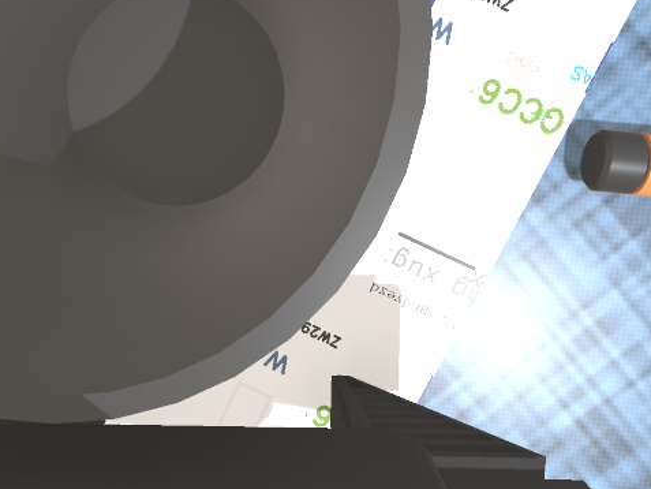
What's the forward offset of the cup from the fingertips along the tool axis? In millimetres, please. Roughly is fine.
6
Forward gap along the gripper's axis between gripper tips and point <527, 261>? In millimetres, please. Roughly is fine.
14
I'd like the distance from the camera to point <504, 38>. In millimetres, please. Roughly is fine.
146
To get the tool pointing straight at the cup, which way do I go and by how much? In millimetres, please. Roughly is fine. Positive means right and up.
[-33, 65]
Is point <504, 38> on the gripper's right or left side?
right
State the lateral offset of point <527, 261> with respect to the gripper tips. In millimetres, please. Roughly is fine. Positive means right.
74
